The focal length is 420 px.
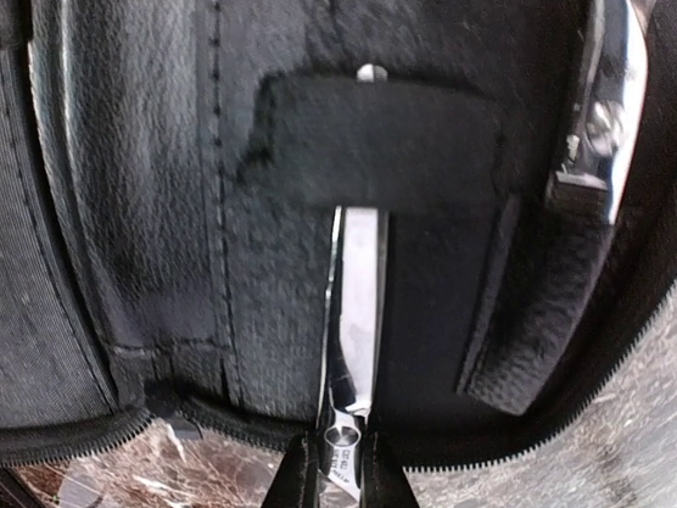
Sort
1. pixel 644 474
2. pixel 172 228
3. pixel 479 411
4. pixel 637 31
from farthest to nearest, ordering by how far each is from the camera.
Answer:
pixel 644 474 > pixel 479 411 > pixel 172 228 > pixel 637 31

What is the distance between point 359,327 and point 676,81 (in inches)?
3.02

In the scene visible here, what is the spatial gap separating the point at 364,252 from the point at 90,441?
3.49 inches

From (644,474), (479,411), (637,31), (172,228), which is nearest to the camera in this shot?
(637,31)

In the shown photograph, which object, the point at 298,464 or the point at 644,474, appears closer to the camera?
the point at 298,464

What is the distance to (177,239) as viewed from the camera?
7.2 centimetres

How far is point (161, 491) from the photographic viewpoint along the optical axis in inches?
6.13

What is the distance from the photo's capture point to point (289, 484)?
2.72 inches

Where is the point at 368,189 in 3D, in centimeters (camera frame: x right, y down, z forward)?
(0.4, -0.9, 5.7)

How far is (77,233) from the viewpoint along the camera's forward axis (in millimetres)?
67

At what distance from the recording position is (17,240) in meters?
0.063

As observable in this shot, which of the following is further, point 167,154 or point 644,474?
point 644,474

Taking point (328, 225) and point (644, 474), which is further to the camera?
point (644, 474)

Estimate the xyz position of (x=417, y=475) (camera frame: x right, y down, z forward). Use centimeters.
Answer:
(2.9, 8.2, 13.8)

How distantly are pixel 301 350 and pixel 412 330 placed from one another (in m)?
0.024

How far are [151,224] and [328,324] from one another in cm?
3.9

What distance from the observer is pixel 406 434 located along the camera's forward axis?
10.5cm

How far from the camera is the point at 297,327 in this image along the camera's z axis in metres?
0.084

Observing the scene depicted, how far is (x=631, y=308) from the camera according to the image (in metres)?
0.073

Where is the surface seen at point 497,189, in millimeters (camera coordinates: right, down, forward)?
(26, -10, 65)

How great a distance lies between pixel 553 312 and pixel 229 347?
2.67 inches

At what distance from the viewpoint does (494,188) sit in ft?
0.211

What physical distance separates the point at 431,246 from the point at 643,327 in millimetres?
49
